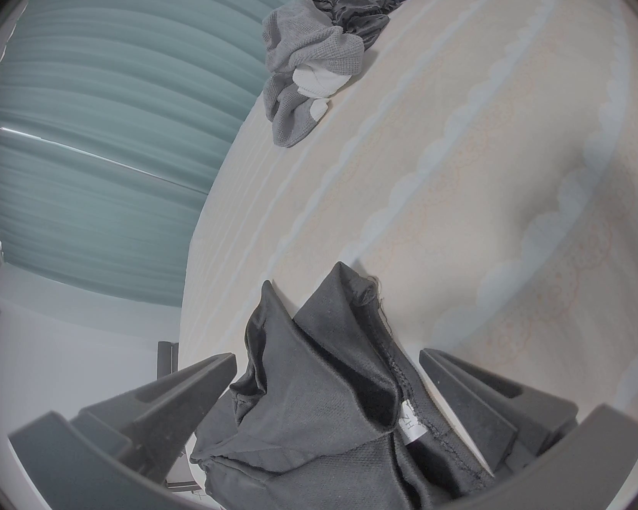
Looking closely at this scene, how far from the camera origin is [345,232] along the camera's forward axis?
14.8 cm

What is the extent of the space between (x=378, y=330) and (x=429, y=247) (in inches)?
2.14

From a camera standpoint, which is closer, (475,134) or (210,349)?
(475,134)

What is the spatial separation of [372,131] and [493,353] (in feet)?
0.572

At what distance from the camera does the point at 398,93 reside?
13.5 cm

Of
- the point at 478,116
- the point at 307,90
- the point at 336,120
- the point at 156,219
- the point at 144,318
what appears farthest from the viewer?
the point at 144,318

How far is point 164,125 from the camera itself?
0.959m

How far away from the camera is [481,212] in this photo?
0.259 ft

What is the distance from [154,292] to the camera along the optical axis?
1.944 metres

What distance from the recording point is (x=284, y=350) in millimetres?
158

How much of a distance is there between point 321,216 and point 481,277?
0.131 m

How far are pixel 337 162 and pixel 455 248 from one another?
0.133 metres

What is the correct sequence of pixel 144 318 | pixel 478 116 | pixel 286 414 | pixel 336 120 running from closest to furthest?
pixel 478 116, pixel 286 414, pixel 336 120, pixel 144 318

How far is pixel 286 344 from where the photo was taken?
15.8 centimetres

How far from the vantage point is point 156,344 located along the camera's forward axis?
1.748m

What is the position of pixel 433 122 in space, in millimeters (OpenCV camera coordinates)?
(77, -90, 107)

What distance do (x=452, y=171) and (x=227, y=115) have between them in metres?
1.485

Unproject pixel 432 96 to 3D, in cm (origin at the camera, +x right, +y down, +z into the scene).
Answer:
(8.3, -11.7, 11.0)

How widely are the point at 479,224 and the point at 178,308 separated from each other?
9.837 feet

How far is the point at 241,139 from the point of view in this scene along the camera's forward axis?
759 mm

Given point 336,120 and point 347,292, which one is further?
point 336,120

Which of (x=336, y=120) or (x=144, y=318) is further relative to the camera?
(x=144, y=318)

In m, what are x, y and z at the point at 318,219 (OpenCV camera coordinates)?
(-0.001, -0.032, 0.178)
